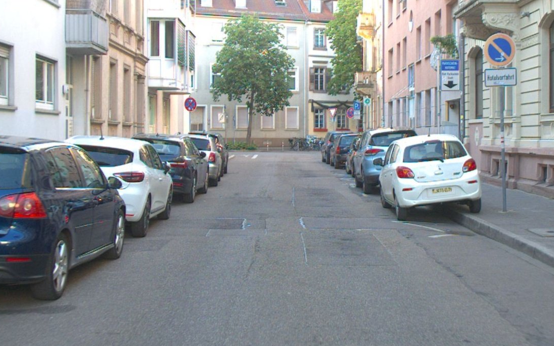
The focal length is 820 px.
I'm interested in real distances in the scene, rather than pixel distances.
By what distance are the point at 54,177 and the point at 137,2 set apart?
26394mm

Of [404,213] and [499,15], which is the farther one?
[499,15]

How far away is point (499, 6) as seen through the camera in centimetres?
2015

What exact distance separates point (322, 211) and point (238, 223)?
2.72 metres

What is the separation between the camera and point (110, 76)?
2814cm

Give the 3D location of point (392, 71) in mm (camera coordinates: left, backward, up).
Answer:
(-6516, -45843, 5422)

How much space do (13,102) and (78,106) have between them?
6373mm

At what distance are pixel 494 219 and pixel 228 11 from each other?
6575 centimetres

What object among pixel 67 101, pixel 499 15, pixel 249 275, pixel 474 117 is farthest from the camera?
pixel 474 117

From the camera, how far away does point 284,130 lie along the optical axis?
79.8 meters

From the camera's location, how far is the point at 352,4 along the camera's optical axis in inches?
2948

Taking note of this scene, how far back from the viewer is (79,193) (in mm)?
8576

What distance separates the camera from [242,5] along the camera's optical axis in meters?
79.2

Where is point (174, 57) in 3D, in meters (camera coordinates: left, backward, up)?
(4.53, -36.65, 4.92)

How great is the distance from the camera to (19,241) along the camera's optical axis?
7458 mm

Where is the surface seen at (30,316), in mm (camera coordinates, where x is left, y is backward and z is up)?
(2181, -7465, -1208)

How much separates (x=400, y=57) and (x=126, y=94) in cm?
1630

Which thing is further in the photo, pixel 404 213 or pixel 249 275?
pixel 404 213

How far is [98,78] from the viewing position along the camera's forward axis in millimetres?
26899

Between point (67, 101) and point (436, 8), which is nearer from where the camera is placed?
point (67, 101)

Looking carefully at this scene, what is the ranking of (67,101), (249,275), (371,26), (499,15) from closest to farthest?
(249,275)
(499,15)
(67,101)
(371,26)

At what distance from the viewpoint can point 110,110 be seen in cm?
2826

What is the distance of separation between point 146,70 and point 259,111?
38944 mm
